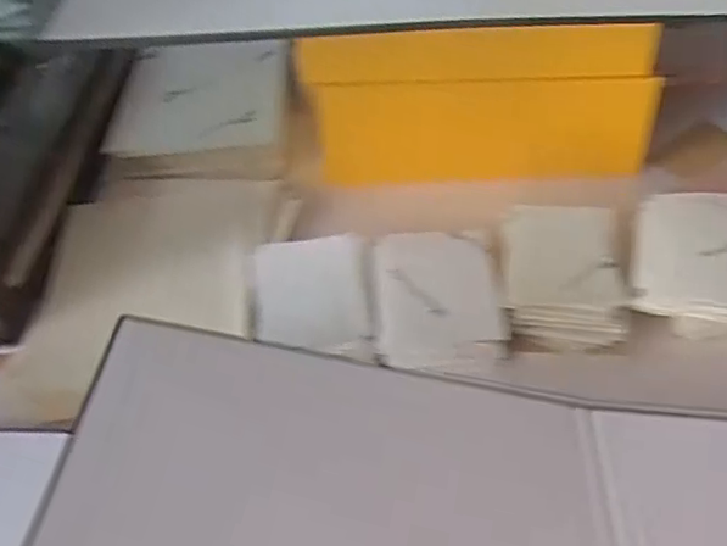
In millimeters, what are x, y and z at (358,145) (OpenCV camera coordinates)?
(-4, -115, 675)

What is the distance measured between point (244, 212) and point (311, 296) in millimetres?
151

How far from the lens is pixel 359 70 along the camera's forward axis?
65.1cm

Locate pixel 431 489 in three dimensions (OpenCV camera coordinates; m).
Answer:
(0.037, 0.117, 0.396)

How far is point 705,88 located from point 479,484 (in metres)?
0.581

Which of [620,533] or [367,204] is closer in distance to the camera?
[620,533]

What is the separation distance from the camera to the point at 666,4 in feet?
1.726

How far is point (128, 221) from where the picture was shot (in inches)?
26.82

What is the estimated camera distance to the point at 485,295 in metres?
0.553

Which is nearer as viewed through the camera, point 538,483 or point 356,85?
point 538,483

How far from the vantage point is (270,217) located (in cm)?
69.0

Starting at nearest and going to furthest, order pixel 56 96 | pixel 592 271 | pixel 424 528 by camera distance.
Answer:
pixel 424 528, pixel 592 271, pixel 56 96

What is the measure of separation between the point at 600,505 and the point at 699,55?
578 mm

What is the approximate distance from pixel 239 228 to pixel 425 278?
0.202 meters

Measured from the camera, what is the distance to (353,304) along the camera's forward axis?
579mm

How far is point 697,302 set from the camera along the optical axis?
51.5 centimetres

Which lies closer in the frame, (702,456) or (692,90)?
(702,456)

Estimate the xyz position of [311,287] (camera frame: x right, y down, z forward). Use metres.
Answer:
(-0.040, 0.011, 0.584)

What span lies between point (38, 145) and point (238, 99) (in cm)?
19.8

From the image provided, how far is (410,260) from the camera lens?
1.878 ft

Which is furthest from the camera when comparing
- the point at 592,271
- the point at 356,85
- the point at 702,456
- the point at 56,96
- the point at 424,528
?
the point at 56,96

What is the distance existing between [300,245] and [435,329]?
134mm

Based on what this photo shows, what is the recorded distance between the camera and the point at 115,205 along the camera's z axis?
697mm
